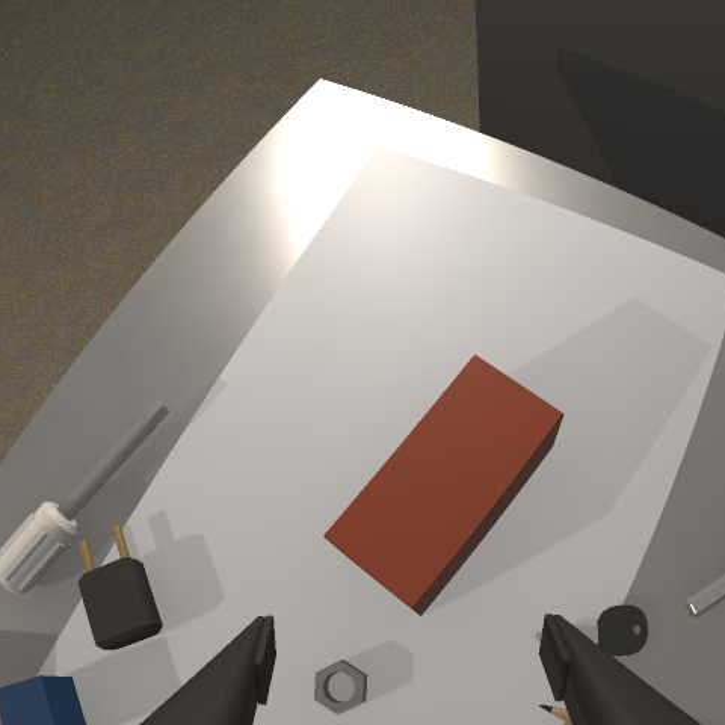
**Question:** Give the along-axis distance from the fingertip plane to the block at 447,484. I need it in centimetres.
**Answer:** Approx. 8.1 centimetres.

**Question:** Tool tip moves 6 centimetres along its heading. Still short of the screwdriver at 59,521 afterwards?
**Answer:** Yes.

**Question:** Along the approach vector, what's the offset from the TCP to the plug at 118,598? I need it in centimetres.
**Answer:** Approx. 8.7 centimetres.

**Question:** need to line up on the block at 447,484, how much each way
I need it in centimetres.
**Answer:** Right: 1.8 centimetres and up: 0.9 centimetres.

**Question:** To point my fingers straight at the block at 40,703, up or down in my image?
**Answer:** Down.

**Question:** how far from the nut at 323,691 are the gripper tips right now
I need it in centimetres.
**Answer:** Approx. 10.2 centimetres.

**Question:** lateral offset of the block at 40,703 from the gripper fingers? I need it in centimetres.
**Answer:** Left: 14.9 centimetres.

